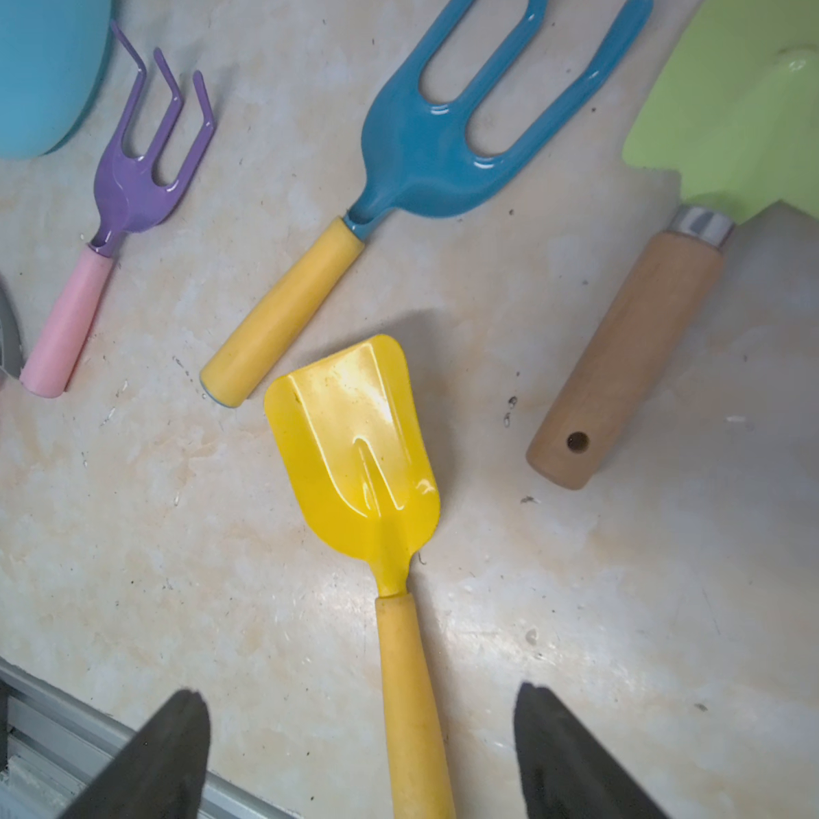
<question>Is it an upward or downward move in the gripper's image to point at the blue fork? Reply in plain English.</question>
<answer>Shift up, then it points at the blue fork.</answer>
<question>Is it an upward or downward move in the gripper's image to point at the shovel seen at (804, 94)? Reply in plain English.</question>
<answer>Shift up, then it points at the shovel seen at (804, 94).</answer>
<question>How far should the end effector advance along its axis to be level with the shovel seen at (804, 94)? Round it. Reply in plain English.</question>
<answer>The shovel seen at (804, 94): 9 cm.</answer>
<question>sideways offset the shovel seen at (804, 94) vs gripper
Round it. Reply in plain English.</question>
<answer>12 cm to the right, roughly.</answer>
